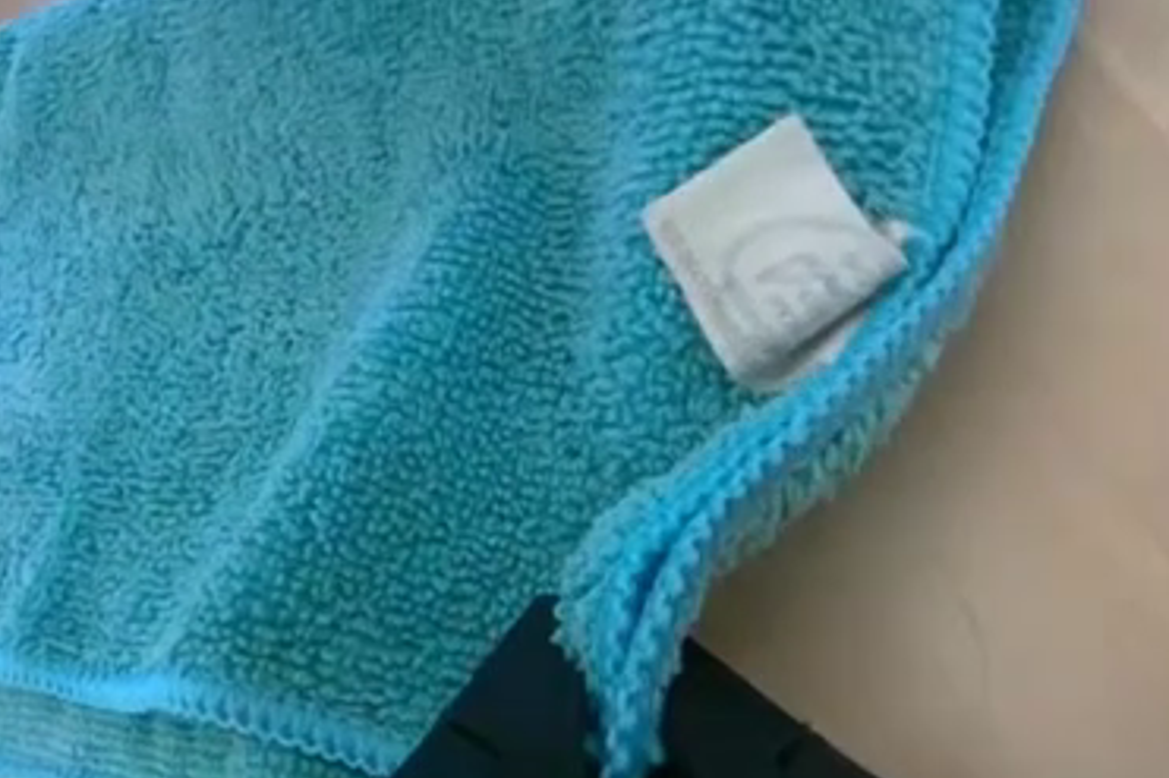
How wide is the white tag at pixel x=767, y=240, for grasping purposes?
roughly 1.9 cm
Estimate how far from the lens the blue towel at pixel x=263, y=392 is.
roughly 14.8 cm
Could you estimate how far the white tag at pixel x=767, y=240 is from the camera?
roughly 10.7 cm
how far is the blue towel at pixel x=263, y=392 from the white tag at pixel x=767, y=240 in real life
roughly 7.6 cm
